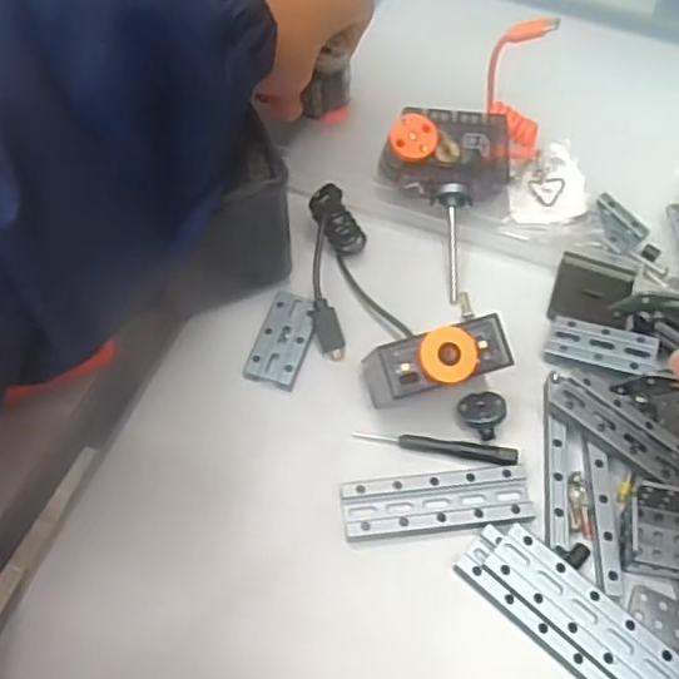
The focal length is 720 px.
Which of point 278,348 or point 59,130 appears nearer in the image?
point 59,130

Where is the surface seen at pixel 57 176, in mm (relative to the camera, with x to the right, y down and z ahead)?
(-81, -47, 205)

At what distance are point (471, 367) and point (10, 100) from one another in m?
0.19

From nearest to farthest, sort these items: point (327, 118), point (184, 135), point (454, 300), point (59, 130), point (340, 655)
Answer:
point (59, 130) < point (184, 135) < point (340, 655) < point (454, 300) < point (327, 118)

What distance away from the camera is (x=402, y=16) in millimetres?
483

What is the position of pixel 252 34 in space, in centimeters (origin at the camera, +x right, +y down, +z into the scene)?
(-3.1, -11.0, 26.0)

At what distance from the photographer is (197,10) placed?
0.24 m

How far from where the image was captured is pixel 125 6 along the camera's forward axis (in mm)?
218

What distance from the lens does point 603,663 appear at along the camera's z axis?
27.2 centimetres

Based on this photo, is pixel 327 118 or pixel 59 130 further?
pixel 327 118

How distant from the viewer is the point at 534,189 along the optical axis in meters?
0.39

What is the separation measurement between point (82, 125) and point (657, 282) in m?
0.28

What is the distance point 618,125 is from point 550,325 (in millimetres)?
165

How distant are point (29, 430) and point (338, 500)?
0.14 m

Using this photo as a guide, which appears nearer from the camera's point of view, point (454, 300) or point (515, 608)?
point (515, 608)

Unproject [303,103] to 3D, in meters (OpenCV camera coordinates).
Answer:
(-0.020, -0.129, 0.393)

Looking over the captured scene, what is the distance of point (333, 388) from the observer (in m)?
0.34

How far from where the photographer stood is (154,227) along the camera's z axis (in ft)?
0.82

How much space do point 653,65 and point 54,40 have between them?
0.39m

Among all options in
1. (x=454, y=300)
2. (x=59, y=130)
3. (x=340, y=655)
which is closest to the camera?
(x=59, y=130)

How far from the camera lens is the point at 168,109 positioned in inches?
9.19

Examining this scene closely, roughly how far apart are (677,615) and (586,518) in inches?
1.94

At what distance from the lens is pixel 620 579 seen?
28.8 cm
